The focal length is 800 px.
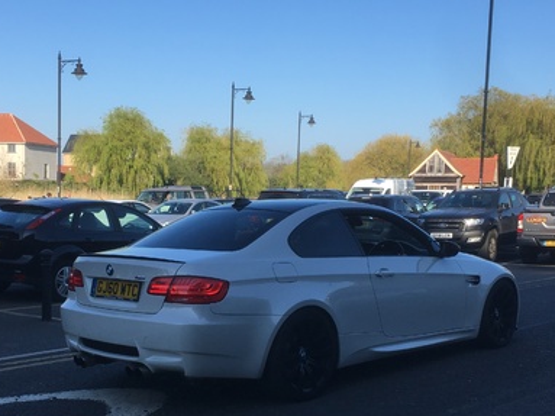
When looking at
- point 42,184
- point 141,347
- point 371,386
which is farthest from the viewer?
point 42,184

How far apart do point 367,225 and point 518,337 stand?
10.00 ft

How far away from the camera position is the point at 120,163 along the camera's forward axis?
205ft

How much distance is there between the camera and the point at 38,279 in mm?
11182

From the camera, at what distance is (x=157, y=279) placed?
5.57m

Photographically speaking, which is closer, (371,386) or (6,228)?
(371,386)

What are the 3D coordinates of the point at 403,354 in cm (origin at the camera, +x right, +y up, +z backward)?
(116, -135, -736)

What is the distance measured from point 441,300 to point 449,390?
1.09m

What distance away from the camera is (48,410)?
5716 millimetres

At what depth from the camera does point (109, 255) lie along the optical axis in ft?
19.9

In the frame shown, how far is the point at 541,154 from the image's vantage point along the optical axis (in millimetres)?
65747

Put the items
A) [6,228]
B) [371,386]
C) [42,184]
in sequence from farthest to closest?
[42,184], [6,228], [371,386]

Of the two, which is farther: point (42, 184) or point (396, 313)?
point (42, 184)

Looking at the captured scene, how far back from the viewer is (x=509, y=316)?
839cm

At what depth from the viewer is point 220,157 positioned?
3013 inches

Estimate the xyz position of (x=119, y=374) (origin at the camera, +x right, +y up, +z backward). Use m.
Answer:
(-1.39, -1.47, -6.94)

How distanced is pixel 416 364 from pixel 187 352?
2893 millimetres

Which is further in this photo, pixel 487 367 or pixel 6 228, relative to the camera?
pixel 6 228

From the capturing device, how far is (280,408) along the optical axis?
5.84m

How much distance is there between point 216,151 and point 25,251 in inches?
2596

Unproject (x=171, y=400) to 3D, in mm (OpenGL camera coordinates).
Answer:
(-816, -1486, -6066)

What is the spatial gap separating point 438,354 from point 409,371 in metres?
0.91

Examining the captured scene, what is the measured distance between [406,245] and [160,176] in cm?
5797
